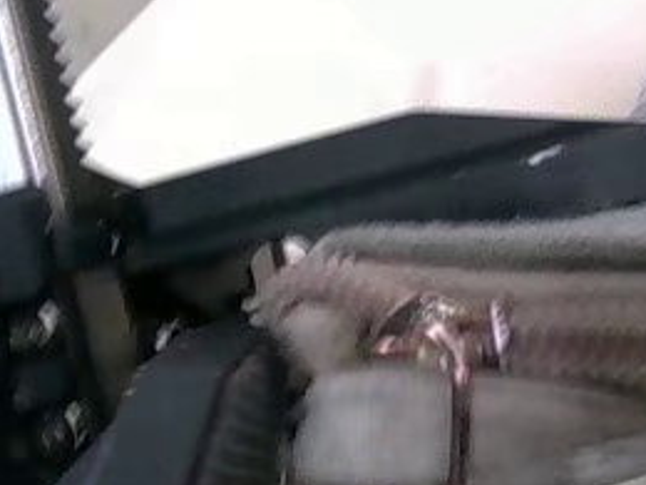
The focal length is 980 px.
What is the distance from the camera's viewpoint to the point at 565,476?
0.244 feet

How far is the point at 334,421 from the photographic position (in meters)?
0.09

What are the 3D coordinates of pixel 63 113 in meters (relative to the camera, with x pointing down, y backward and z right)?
(-0.014, -0.108, -0.027)

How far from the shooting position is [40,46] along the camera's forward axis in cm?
10.9

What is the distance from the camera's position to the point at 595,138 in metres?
0.09

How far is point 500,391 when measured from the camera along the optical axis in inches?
2.97

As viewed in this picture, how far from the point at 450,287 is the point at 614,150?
0.070ft

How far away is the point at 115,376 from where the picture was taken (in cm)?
10.0

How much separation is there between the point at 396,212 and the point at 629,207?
0.02 m

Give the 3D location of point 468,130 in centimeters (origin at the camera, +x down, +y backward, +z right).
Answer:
(-1.1, -9.3, 1.4)

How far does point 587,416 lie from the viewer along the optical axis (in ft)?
0.24

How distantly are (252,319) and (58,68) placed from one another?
3.5cm

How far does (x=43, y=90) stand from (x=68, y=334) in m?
0.03

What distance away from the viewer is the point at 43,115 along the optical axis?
106 mm

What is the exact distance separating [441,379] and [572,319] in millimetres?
13

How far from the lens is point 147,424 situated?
3.31 inches

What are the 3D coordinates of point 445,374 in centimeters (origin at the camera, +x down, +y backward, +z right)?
(1.1, -7.9, 1.0)
